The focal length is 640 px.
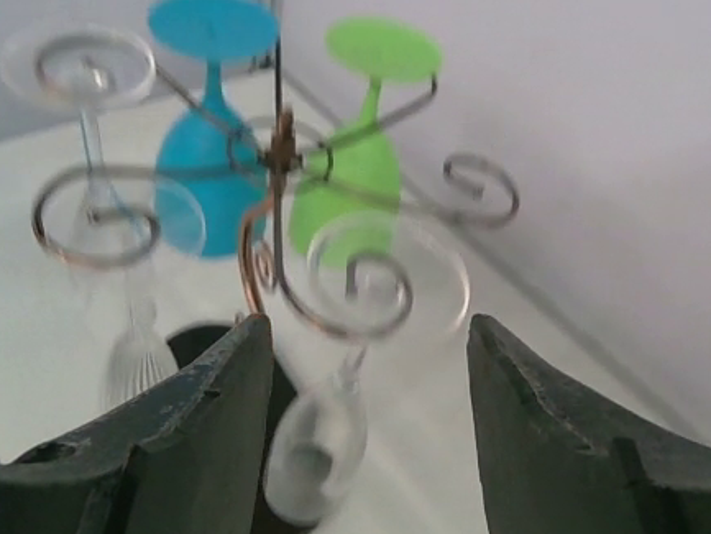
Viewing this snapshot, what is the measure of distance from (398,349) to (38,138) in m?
0.500

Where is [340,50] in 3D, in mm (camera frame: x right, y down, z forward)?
(-9, -134, 392)

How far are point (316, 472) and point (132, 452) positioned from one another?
0.339 metres

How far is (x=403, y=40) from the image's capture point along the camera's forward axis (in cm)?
41.3

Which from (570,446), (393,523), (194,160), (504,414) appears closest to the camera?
(570,446)

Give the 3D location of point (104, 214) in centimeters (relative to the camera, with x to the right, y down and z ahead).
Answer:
(-10.5, -2.2, 27.1)

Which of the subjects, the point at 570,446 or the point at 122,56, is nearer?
the point at 570,446

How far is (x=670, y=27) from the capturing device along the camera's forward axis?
1.755ft

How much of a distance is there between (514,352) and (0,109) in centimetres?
86.3

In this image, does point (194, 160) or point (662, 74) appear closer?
point (194, 160)

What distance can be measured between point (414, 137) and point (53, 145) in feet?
1.460

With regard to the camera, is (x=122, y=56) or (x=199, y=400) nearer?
(x=199, y=400)

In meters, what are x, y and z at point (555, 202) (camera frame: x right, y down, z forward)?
(0.223, -0.071, 0.705)

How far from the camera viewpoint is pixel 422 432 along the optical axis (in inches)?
23.98

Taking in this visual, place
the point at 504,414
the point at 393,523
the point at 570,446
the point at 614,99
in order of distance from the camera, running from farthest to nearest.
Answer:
the point at 614,99 > the point at 393,523 > the point at 504,414 > the point at 570,446

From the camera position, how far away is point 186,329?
2.040 feet

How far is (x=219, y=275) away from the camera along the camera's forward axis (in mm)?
690

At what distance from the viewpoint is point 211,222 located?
0.453 metres

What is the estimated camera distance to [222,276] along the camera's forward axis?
27.12 inches

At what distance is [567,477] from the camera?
7.5 centimetres

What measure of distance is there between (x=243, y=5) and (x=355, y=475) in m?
0.393

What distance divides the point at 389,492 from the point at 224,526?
495 mm

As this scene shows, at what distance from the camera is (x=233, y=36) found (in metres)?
0.372
